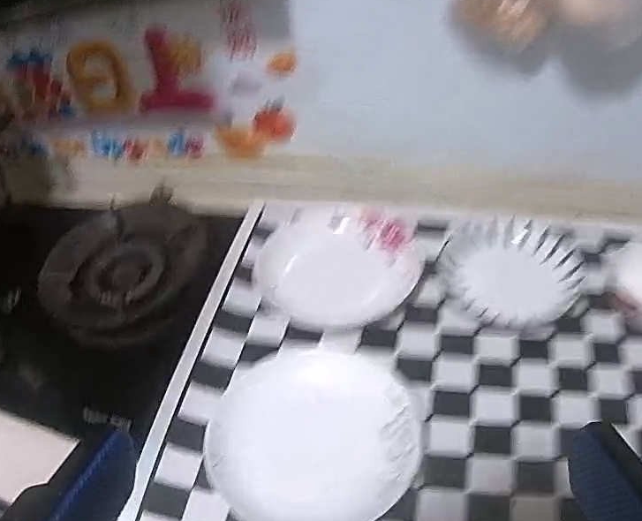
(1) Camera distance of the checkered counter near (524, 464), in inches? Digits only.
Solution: 19.0
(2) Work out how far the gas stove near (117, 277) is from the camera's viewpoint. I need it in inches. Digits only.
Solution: 28.1
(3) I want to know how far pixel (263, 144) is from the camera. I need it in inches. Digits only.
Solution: 31.9
